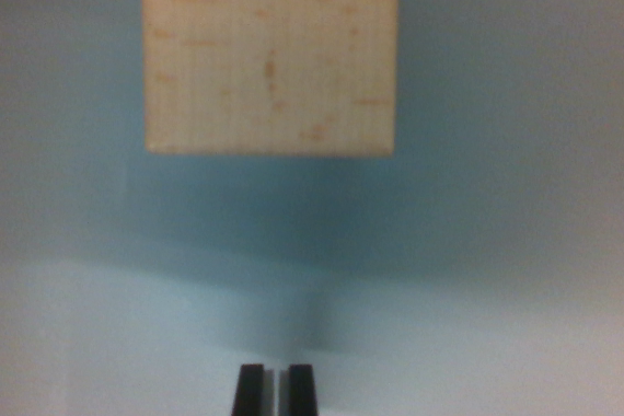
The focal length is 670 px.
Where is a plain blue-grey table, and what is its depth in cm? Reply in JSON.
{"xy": [22, 218], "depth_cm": 16.0}
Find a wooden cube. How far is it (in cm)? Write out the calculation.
Location: (272, 24)
Endpoints: (142, 25), (397, 25)
Size in the image = 397 - 142 = 255 px
Real size: about 4.3 cm
Depth = focal length * real size / size in the image = 670 * 4.3 / 255 = 11.3 cm
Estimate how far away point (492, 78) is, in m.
0.15
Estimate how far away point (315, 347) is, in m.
0.16
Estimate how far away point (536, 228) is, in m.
0.16
